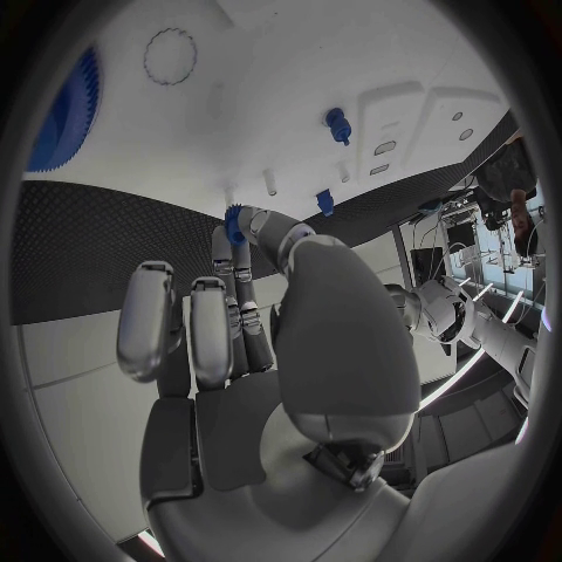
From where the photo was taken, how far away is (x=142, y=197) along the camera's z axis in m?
0.10

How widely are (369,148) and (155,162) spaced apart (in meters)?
0.18

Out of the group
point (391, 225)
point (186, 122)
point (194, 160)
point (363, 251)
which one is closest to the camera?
point (186, 122)

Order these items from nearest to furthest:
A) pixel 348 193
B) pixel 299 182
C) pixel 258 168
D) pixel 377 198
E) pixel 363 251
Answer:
pixel 258 168 < pixel 299 182 < pixel 348 193 < pixel 377 198 < pixel 363 251

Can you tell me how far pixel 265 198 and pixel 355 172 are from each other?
112 mm

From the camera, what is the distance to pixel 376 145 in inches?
4.36

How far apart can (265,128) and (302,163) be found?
5.6 centimetres

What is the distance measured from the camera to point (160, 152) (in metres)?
0.07

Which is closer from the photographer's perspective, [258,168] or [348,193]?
[258,168]

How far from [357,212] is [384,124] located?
26.9 centimetres

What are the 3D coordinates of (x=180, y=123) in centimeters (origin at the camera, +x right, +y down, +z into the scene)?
(-5.5, -7.2, 6.2)

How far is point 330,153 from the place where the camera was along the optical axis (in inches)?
4.98

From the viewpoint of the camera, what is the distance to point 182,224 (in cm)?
16.7

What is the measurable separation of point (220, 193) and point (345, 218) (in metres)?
0.31

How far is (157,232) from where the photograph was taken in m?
0.16

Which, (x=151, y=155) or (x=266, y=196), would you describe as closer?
(x=151, y=155)

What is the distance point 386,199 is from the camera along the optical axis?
11.41 inches

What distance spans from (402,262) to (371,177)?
0.78 meters

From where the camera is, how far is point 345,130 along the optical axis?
0.276 feet

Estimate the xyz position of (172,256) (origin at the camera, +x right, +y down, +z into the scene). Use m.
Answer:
(-0.187, -0.035, 0.245)

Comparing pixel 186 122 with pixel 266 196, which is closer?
pixel 186 122

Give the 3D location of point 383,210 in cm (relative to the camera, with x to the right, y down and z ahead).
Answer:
(29.8, -16.0, 36.7)

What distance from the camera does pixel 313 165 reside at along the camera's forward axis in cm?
13.9
